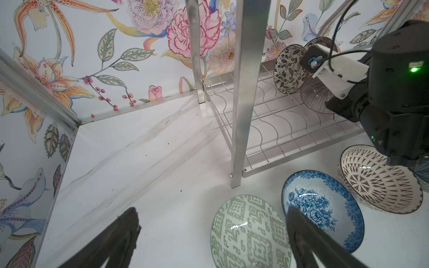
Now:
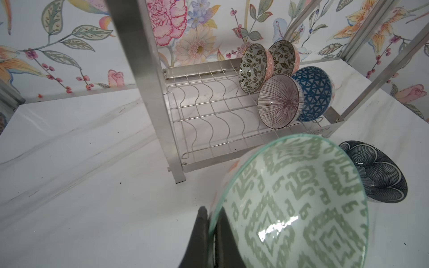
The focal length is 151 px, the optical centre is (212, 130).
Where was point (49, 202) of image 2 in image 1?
[123, 211]
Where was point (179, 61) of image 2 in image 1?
[212, 70]
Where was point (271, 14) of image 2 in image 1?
[301, 11]
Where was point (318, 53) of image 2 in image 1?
[350, 42]
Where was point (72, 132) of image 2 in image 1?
[128, 146]
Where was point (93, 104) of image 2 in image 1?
[140, 119]
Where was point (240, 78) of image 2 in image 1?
[275, 79]
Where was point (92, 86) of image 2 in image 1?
[134, 102]
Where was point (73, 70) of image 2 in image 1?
[120, 89]
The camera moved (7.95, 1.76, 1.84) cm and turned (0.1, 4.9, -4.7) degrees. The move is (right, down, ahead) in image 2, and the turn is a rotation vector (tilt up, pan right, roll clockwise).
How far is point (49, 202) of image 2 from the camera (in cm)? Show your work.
Match in image 1: (123, 211)
Lens distortion: small, but non-square pixels can throw off triangulation
Estimated depth ≈ 28.0 cm
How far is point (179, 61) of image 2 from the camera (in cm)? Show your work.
Match in image 1: (212, 70)
Lens distortion: small, but non-square pixels can throw off triangulation
Estimated depth ≈ 50.2 cm
